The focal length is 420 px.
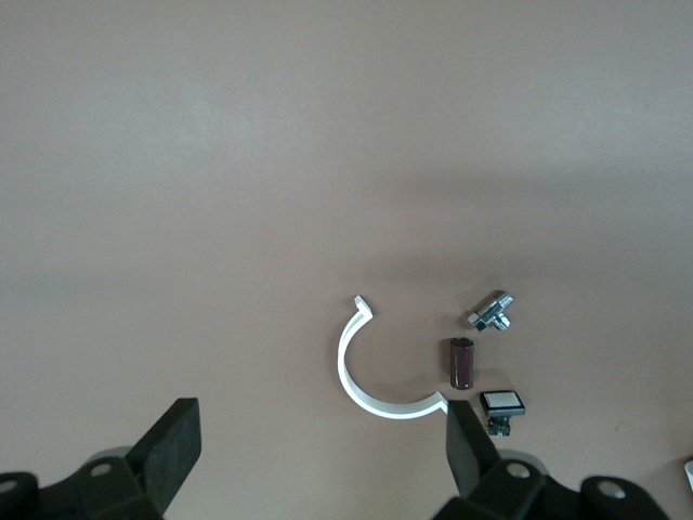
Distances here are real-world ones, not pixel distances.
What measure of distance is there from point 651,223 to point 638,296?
93mm

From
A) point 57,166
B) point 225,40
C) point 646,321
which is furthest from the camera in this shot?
point 646,321

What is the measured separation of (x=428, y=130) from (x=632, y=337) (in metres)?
0.381

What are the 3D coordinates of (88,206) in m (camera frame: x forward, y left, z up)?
(0.497, 0.312, 0.070)

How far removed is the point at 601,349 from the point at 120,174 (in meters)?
0.640

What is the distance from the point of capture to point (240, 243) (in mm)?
510

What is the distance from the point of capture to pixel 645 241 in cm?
51.2

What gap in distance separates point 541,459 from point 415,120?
49.7cm

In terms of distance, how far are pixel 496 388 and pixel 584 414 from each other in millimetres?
132

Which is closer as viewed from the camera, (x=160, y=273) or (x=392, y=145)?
(x=392, y=145)

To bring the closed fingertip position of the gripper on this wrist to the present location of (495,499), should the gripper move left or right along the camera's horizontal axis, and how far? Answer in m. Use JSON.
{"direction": "right", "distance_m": 0.044}

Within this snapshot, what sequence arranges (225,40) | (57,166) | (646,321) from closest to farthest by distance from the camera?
1. (225,40)
2. (57,166)
3. (646,321)

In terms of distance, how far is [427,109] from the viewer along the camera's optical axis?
47.2cm

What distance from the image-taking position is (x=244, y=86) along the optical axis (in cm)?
46.4

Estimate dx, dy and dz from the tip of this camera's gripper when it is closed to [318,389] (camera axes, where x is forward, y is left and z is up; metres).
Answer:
(0.396, 0.031, -0.104)

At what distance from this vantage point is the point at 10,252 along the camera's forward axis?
20.11 inches

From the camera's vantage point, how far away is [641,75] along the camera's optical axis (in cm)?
46.4

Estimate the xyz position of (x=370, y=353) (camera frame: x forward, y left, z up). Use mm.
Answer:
(548, -27, -116)

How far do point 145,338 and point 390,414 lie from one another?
333 mm

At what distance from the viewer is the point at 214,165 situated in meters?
0.486

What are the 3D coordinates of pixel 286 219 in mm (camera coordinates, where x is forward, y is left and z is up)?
(503, 76, 54)

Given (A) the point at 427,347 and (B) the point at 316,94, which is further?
(A) the point at 427,347

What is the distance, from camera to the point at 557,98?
1.540 ft

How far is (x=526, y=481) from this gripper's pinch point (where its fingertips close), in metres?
0.083

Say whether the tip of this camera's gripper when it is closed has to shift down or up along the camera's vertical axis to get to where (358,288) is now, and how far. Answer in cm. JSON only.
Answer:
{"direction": "up", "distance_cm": 3.2}

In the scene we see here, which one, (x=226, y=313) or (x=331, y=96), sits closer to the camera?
(x=331, y=96)

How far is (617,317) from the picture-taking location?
1.762 feet
